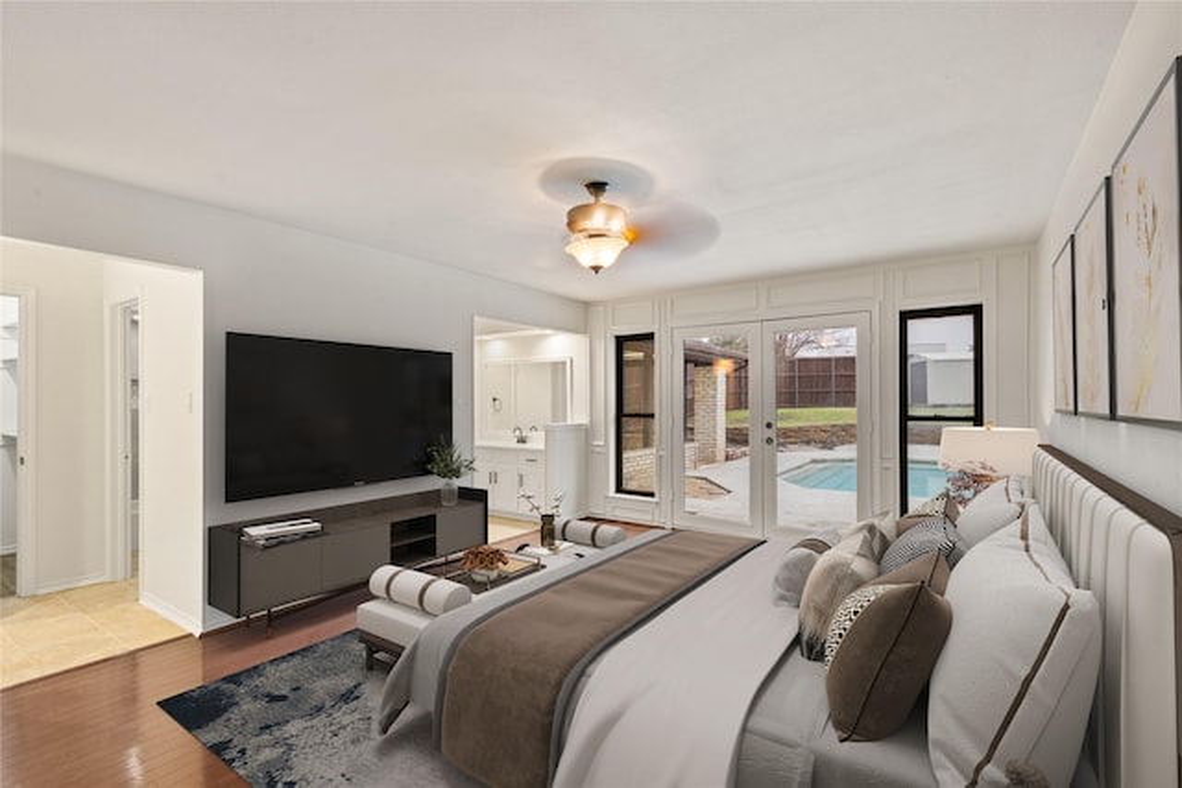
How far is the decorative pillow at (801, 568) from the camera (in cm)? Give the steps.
Edges: (825, 532), (781, 604)
Actual size ~ 32.0 cm
Size in the image = sqrt((825 - 781)**2 + (604 - 532)**2) = 84 px
Focal length ~ 570 px
Depth = focal length * actual size / size in the image = 570 * 32.0 / 84 = 217.1 cm
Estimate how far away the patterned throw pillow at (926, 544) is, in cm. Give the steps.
Edges: (881, 560), (963, 552)
Actual size ~ 28.6 cm
Size in the image = sqrt((963 - 881)**2 + (560 - 552)**2) = 82 px
Depth = focal length * actual size / size in the image = 570 * 28.6 / 82 = 198.8 cm
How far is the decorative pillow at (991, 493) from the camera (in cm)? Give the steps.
Edges: (961, 506), (1018, 498)
Actual size ~ 24.5 cm
Size in the image = sqrt((1018 - 961)**2 + (506 - 498)**2) = 58 px
Depth = focal length * actual size / size in the image = 570 * 24.5 / 58 = 240.8 cm
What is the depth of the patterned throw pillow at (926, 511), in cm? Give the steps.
Edges: (897, 522), (958, 514)
Actual size ~ 26.0 cm
Size in the image = sqrt((958 - 897)**2 + (522 - 514)**2) = 62 px
Depth = focal length * actual size / size in the image = 570 * 26.0 / 62 = 239.0 cm
